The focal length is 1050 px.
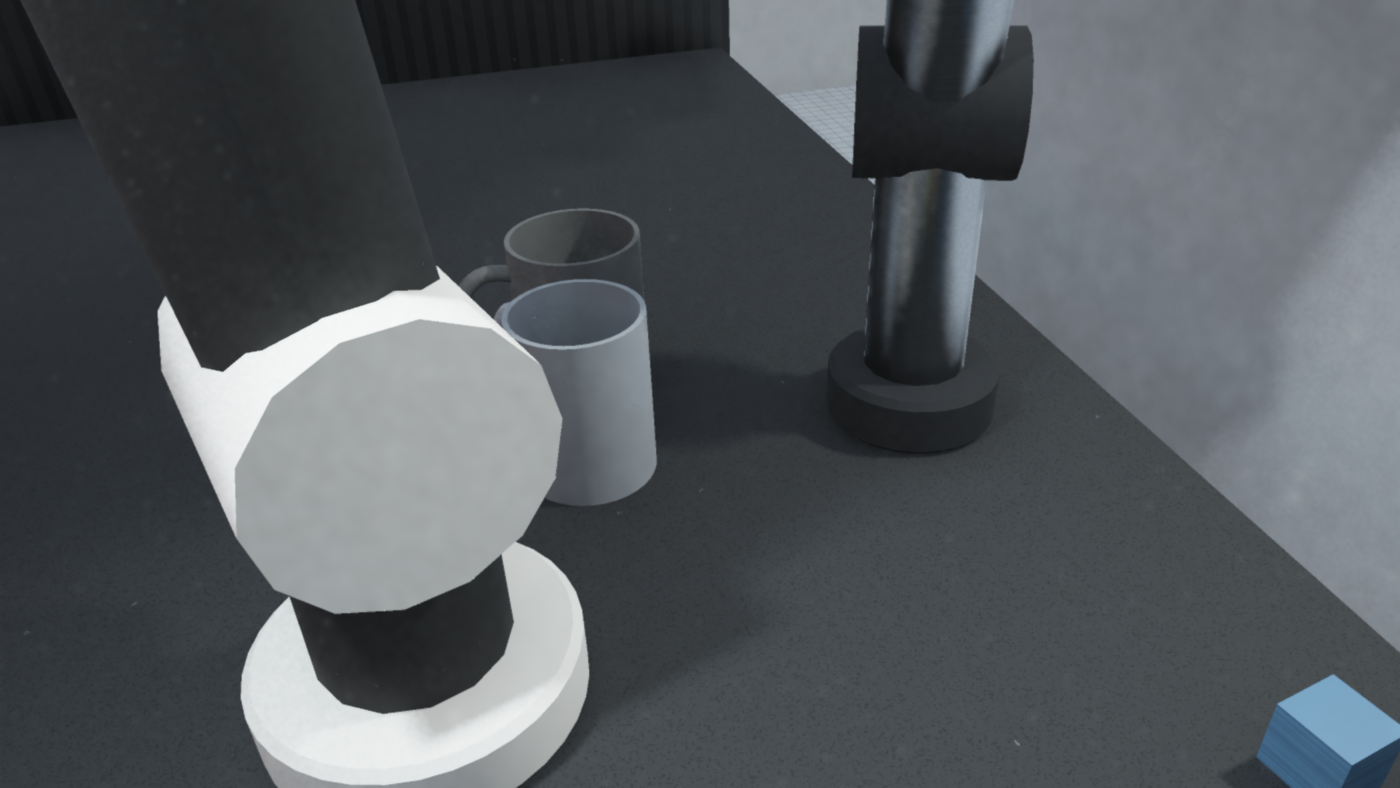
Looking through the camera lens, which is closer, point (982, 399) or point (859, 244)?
point (982, 399)

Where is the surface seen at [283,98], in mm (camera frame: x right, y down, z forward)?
(-111, -79, 280)

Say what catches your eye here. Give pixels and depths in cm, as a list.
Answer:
- mug (592,383): 52.5 cm

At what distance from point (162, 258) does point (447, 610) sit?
0.161 m

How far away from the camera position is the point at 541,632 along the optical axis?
44.2 centimetres

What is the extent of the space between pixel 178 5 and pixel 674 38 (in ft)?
3.586

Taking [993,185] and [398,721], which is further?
[993,185]

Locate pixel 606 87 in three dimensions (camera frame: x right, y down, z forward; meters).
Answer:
(-0.106, -0.347, 1.189)

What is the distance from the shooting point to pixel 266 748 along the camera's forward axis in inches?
15.79

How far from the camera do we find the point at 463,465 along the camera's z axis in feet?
1.131

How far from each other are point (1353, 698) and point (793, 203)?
593 millimetres

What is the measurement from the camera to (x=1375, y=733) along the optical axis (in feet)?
1.279

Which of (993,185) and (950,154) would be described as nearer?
(950,154)

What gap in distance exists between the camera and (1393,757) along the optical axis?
39.6cm

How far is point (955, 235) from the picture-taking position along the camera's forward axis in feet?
1.776

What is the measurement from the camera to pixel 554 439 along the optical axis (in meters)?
0.361

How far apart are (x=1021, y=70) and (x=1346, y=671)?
0.303 m

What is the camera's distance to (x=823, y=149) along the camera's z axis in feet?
3.290
